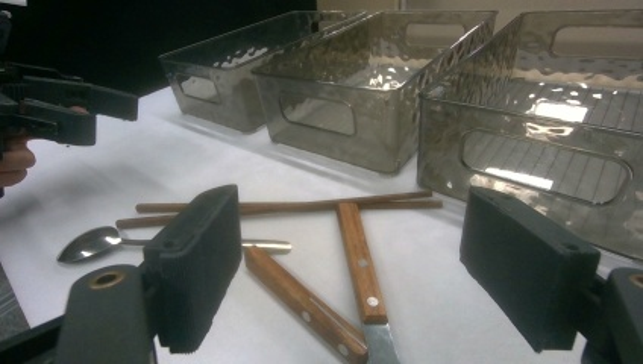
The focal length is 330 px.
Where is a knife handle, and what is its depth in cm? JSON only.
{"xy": [341, 337], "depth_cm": 15.9}
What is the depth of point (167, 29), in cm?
62.6
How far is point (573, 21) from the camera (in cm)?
34.3
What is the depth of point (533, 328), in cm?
6.1
